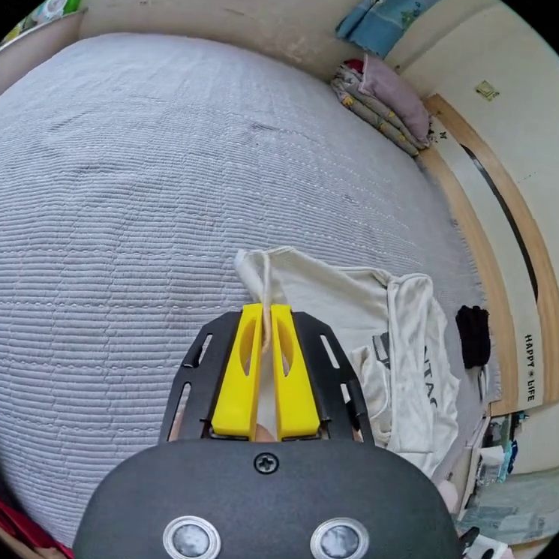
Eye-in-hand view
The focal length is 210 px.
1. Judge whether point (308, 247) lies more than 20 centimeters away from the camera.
yes
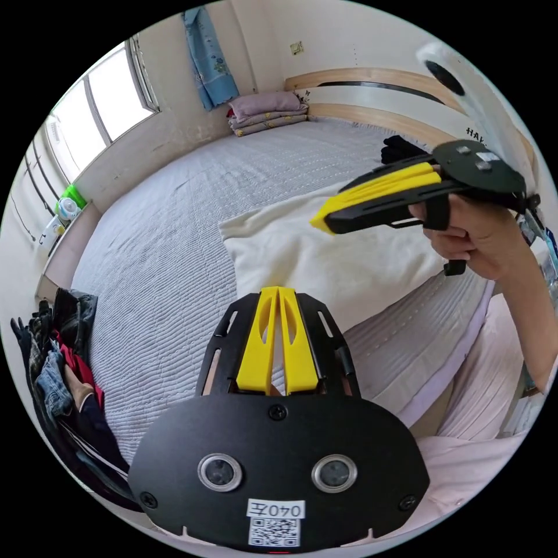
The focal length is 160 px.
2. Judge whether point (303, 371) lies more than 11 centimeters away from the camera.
no
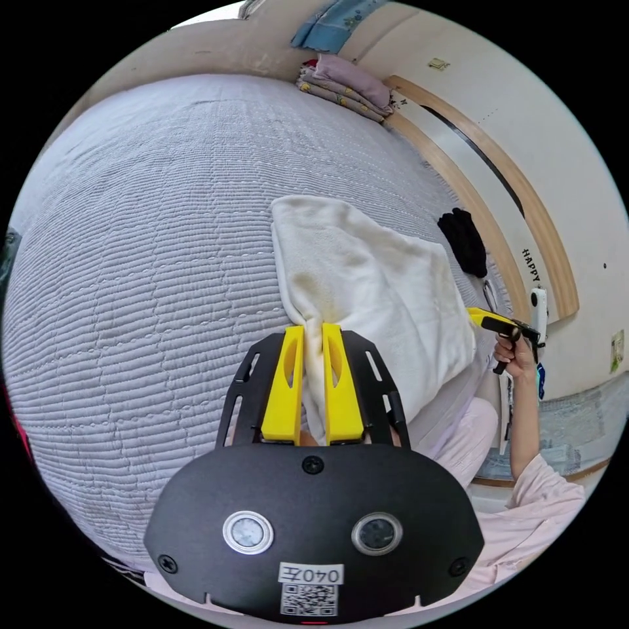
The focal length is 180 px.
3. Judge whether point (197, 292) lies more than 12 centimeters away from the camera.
yes
